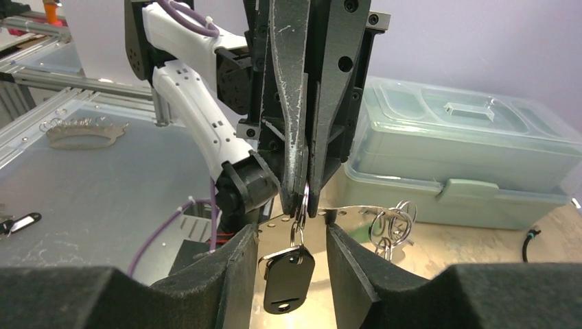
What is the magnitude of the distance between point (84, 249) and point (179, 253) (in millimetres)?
141

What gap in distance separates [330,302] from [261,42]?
0.396 m

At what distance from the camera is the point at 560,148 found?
0.485 meters

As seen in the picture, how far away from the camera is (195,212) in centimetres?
53.0

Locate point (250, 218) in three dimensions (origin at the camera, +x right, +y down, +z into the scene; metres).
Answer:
(-0.073, 0.080, 0.474)

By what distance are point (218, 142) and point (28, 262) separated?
32.1cm

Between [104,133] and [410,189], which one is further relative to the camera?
[104,133]

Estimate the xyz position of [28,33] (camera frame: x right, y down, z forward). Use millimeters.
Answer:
(-986, -498, 1085)

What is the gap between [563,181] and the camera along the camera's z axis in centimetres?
53.0

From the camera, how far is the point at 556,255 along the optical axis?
1.903 feet

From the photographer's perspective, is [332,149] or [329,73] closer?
[329,73]

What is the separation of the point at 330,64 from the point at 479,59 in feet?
1.896

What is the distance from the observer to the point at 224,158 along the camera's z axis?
1.402 feet

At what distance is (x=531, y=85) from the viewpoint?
2.000ft

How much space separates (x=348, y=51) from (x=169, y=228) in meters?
0.449

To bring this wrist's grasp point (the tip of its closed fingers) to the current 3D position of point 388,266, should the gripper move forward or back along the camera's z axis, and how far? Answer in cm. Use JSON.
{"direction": "back", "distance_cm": 6.3}

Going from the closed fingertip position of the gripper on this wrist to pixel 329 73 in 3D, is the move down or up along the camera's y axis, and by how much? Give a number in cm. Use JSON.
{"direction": "up", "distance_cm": 7.4}

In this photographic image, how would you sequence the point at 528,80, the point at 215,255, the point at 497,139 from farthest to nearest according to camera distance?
the point at 528,80, the point at 497,139, the point at 215,255

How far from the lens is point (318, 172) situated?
132mm

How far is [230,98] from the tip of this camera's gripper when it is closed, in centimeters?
20.7

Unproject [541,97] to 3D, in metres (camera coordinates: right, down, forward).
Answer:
(0.521, -0.150, 0.625)

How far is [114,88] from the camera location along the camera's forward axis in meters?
0.797

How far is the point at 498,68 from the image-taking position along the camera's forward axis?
0.594 m

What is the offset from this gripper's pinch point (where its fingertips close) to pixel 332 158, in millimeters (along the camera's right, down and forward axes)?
(25, -32, 41)

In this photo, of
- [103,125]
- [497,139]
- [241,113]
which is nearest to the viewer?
[241,113]

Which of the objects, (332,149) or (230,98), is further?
(230,98)

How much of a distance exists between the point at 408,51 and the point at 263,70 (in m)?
0.505
